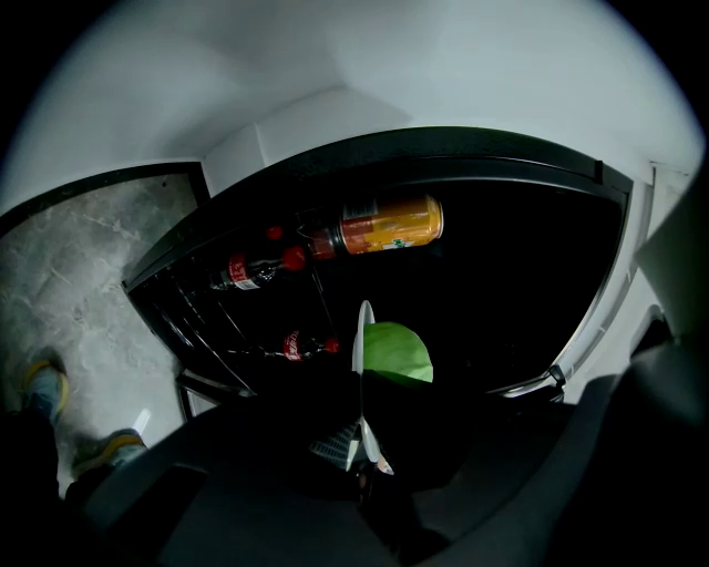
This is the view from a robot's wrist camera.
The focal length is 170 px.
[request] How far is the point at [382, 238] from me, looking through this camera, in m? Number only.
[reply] 0.138
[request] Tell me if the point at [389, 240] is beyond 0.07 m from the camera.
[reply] yes
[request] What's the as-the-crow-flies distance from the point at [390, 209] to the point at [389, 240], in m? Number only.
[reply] 0.026
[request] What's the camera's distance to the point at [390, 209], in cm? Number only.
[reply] 12.9
